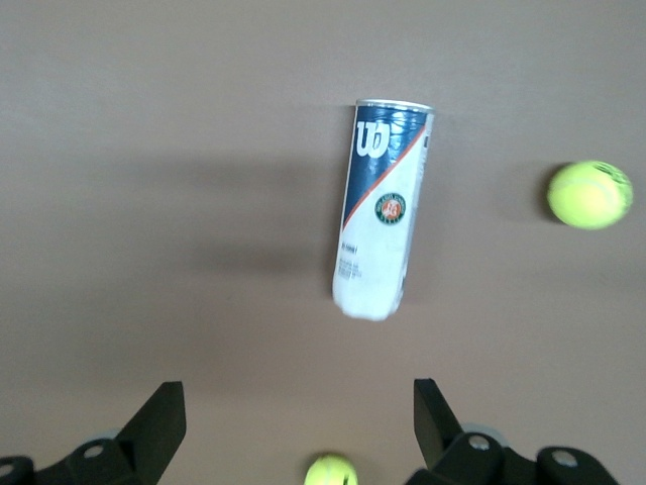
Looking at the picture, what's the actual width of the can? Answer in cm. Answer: Roughly 6.8 cm.
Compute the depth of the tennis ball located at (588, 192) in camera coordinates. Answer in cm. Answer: Roughly 35.8 cm.
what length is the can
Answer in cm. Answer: Roughly 20.4 cm.
